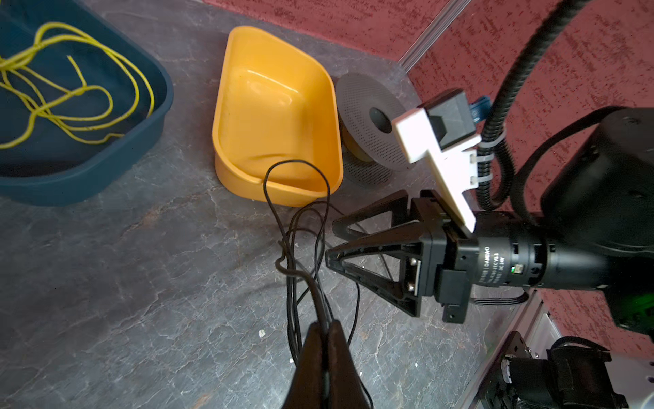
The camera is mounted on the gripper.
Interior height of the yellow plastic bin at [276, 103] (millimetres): 64
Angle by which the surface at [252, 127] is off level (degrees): 1
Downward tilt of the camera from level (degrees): 50
